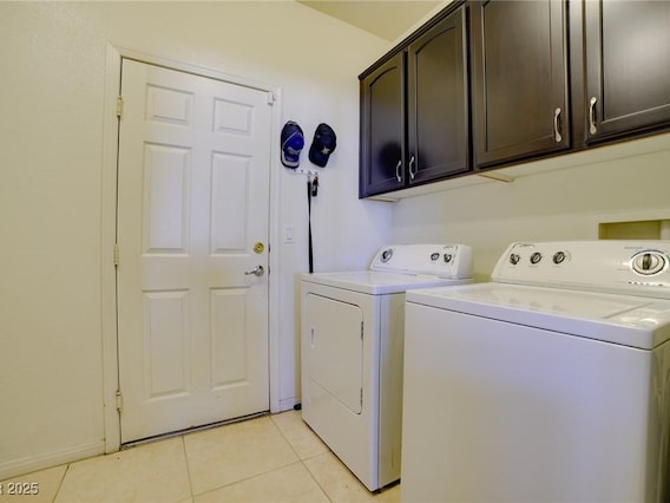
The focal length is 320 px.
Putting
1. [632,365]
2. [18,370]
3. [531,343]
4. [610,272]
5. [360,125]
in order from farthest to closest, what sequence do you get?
[360,125]
[18,370]
[610,272]
[531,343]
[632,365]

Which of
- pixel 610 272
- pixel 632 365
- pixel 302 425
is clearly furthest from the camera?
pixel 302 425

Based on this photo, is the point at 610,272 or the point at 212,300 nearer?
the point at 610,272

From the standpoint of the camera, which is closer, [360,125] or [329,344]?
[329,344]

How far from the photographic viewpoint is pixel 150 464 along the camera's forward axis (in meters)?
1.58

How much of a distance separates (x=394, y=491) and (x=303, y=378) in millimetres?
769

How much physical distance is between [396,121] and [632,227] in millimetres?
1321

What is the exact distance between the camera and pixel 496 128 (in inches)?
55.9

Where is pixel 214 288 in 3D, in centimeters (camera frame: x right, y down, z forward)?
(-71, 22, 192)

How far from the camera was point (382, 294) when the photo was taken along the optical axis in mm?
1363

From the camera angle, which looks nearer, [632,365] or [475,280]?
[632,365]

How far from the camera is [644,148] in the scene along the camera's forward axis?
3.75 feet

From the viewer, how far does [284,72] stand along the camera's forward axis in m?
2.11

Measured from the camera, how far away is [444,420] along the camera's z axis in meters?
1.00

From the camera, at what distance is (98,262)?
167 cm

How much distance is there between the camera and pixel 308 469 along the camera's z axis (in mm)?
1538

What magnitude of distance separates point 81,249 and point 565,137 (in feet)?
7.22

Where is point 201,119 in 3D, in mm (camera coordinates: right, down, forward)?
(-763, -754, 1881)

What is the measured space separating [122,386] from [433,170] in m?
2.00

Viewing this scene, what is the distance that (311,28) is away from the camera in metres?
2.20

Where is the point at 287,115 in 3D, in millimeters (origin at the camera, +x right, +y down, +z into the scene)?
(-307, -888, 2112)

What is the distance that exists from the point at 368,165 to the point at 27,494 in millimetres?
2374

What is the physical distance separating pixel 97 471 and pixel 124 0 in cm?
231
